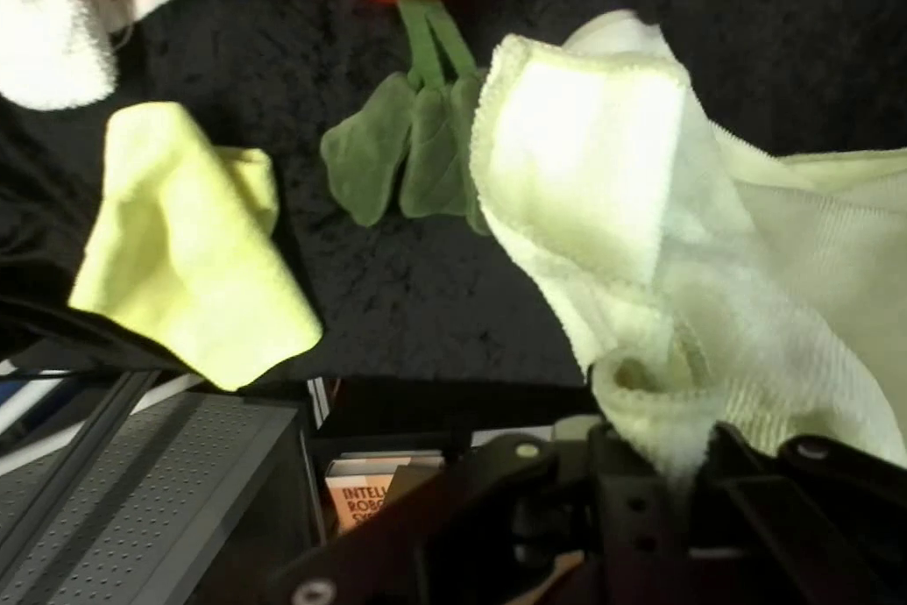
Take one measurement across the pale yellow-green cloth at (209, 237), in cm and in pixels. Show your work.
Actual span ≈ 13.5 cm
Edge pixels: (154, 340), (257, 149)
Span in pixels = sqrt((257 - 154)^2 + (340 - 149)^2) = 217 px
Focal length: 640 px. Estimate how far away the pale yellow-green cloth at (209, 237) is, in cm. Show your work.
Depth = focal length * actual span / span in pixels = 640 * 13.5 / 217 = 39.8 cm
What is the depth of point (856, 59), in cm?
32.2
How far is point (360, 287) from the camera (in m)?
0.420
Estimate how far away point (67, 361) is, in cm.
47.6
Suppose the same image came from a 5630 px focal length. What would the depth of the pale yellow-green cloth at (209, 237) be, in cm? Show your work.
Depth = focal length * actual span / span in pixels = 5630 * 13.5 / 217 = 350.3 cm
